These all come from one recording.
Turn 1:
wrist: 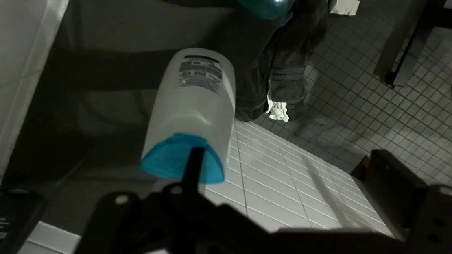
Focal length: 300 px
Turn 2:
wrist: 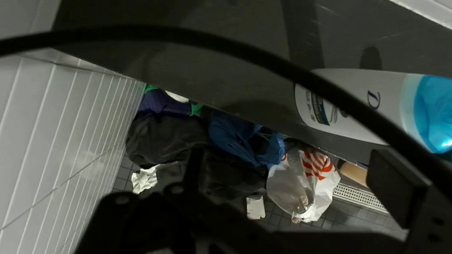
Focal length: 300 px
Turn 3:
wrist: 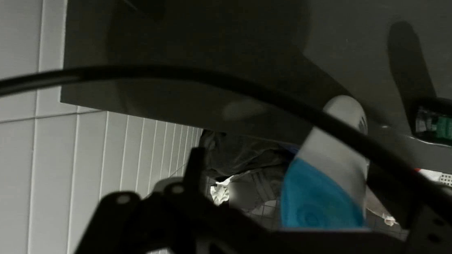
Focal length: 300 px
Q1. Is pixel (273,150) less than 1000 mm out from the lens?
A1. no

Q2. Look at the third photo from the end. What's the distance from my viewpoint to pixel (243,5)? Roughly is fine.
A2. The range from the camera to pixel (243,5) is 212 mm.

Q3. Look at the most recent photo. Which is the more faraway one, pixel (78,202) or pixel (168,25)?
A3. When pixel (78,202) and pixel (168,25) are compared by camera distance, the farther is pixel (78,202).

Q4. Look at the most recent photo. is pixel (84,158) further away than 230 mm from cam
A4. yes

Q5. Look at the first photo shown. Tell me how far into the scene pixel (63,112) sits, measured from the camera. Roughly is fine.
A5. Seen from the camera, pixel (63,112) lies at a depth of 370 mm.

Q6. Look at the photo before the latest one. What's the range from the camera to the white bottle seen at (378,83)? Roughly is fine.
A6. Looking through the camera, the white bottle seen at (378,83) is about 225 mm away.

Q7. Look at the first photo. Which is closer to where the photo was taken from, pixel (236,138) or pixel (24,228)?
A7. Out of pixel (236,138) and pixel (24,228), closest to the camera is pixel (24,228).

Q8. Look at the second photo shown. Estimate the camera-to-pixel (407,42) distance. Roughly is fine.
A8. The range from the camera to pixel (407,42) is 390 mm.

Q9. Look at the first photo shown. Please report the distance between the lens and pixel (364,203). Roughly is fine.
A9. The distance between the lens and pixel (364,203) is 1368 mm.

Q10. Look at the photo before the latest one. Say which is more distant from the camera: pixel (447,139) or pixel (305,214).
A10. Between pixel (447,139) and pixel (305,214), the more distant from the lens is pixel (305,214).

